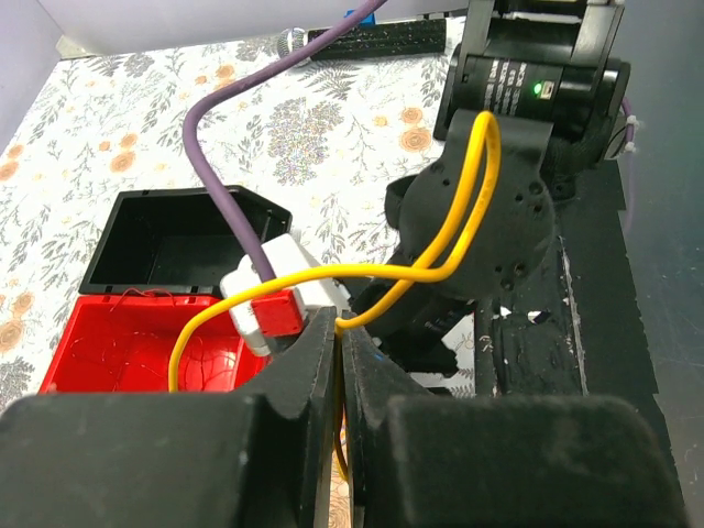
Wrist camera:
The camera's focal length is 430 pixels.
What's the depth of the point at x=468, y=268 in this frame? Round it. 7 in.
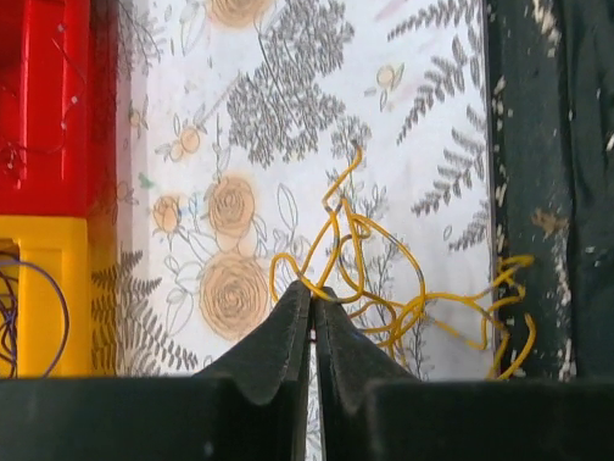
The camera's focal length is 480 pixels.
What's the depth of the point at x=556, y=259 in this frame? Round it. 7 in.
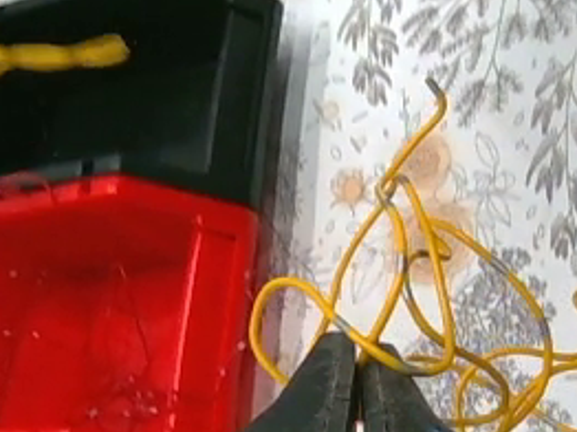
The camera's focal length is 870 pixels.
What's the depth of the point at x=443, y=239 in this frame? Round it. 15 in.
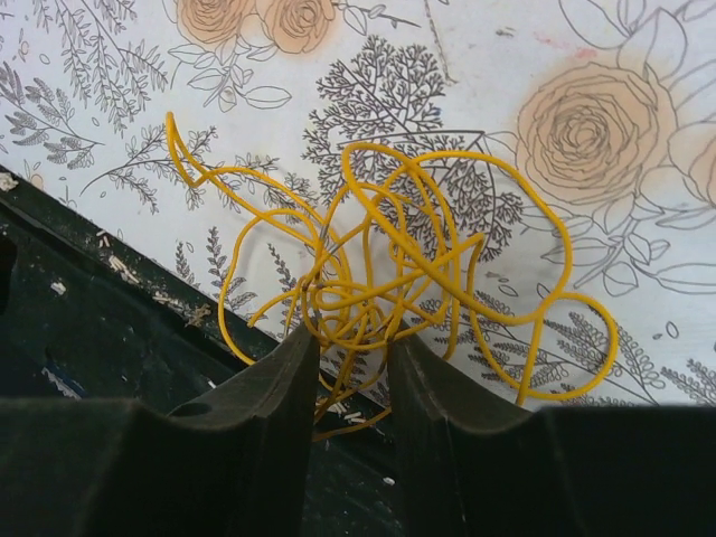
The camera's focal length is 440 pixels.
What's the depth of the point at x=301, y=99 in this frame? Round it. 6 in.
